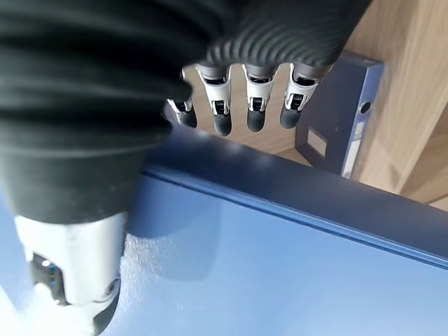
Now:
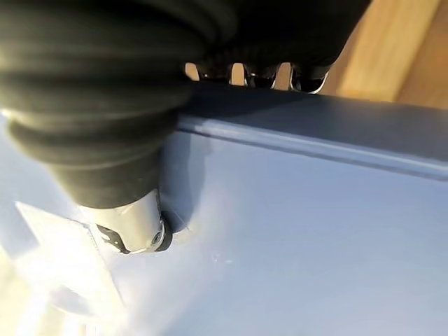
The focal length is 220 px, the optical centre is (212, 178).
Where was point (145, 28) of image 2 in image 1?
on the gripper
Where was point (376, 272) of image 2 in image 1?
out of view
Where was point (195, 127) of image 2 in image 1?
moved
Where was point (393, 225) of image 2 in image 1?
out of view
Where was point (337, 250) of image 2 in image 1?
out of view
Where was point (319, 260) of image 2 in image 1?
out of view
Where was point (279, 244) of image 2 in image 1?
out of view
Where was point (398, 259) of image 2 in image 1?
out of view
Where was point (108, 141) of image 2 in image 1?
on the gripper
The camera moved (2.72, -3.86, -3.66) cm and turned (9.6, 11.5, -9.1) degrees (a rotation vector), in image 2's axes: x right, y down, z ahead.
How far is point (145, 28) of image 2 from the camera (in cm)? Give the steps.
Same point in image 1: it moves with the camera, so can't triangulate
Depth ≈ 4.7 cm
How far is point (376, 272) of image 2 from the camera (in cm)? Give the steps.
Same point in image 1: out of view, so can't triangulate
Depth ≈ 9.8 cm
